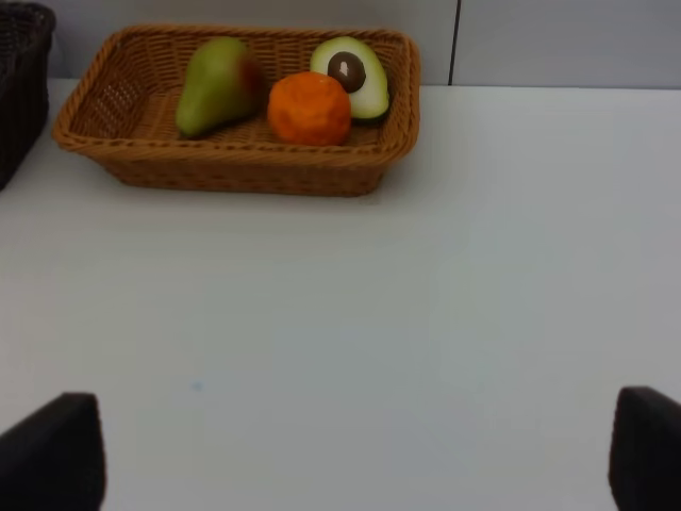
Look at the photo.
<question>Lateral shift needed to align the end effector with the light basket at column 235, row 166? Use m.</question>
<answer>left: 0.088</answer>
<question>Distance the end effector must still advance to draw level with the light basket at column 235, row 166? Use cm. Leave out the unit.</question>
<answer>41.2</answer>
